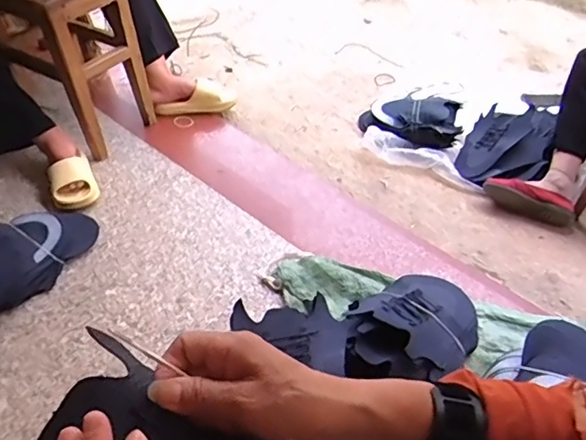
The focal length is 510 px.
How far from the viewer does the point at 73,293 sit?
108.7 centimetres

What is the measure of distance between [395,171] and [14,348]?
1.010m

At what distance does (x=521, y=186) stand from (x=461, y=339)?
589mm

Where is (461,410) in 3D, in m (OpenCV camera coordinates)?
(0.114, 0.129, 0.340)

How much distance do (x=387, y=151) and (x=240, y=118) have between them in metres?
0.476

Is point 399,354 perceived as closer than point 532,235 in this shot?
Yes

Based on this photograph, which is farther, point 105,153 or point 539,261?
point 105,153

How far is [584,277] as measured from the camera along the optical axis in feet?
3.805

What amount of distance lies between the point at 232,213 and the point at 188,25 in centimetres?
124.9

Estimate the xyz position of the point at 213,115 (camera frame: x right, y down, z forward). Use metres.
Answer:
(-0.235, -0.311, 1.550)

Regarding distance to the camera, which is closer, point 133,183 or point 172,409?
point 172,409

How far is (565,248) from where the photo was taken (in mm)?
1238

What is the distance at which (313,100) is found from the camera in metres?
1.705

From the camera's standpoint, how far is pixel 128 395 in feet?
1.076

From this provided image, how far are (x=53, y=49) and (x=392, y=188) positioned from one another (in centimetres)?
88.2

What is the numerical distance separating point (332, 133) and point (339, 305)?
66.7 centimetres

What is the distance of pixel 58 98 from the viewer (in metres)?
1.682

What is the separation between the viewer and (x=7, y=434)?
88.8 centimetres

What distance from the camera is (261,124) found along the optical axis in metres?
1.612

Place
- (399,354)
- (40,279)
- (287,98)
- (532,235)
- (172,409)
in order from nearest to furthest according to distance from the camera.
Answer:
(172,409) → (399,354) → (40,279) → (532,235) → (287,98)

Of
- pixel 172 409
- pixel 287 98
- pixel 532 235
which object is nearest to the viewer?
pixel 172 409

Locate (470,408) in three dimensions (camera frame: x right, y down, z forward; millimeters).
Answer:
(120, 128, 341)

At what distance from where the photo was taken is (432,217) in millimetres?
1302
